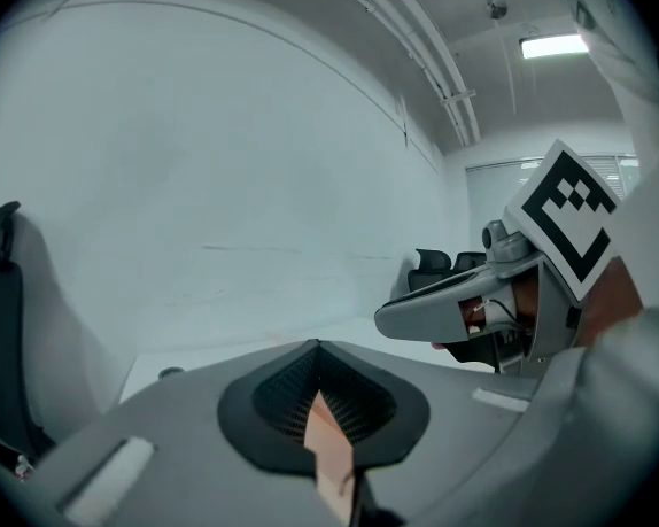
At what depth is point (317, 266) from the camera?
2.236 feet

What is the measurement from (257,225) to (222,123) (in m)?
0.362

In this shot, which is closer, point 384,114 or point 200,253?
point 200,253

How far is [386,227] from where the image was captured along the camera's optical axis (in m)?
0.999

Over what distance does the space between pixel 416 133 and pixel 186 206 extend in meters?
2.015

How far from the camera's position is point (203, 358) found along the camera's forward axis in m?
0.369

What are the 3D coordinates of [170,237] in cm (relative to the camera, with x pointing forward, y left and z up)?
(35.1, 41.8, 6.7)

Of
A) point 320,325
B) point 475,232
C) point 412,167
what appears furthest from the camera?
point 475,232

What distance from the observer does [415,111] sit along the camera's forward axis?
146.7cm

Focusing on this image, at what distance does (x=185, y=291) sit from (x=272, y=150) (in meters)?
0.531

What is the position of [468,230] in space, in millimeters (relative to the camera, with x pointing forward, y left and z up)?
(1924, -1838, 419)

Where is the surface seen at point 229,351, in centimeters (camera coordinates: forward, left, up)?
(43.1, 29.0, -26.2)

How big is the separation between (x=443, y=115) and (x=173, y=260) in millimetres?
3402

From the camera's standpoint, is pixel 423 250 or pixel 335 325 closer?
pixel 335 325

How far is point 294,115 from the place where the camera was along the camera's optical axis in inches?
21.98

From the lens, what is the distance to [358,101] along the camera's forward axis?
2.677 feet

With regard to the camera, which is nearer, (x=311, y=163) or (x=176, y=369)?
(x=176, y=369)

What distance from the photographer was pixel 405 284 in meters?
1.215

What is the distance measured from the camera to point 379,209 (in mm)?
947

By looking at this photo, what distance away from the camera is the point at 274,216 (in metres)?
0.550

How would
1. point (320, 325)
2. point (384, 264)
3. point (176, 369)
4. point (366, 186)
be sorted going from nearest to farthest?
point (176, 369)
point (320, 325)
point (366, 186)
point (384, 264)

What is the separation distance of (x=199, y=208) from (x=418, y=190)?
1552 millimetres

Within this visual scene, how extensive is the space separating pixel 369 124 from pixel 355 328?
1.155 metres
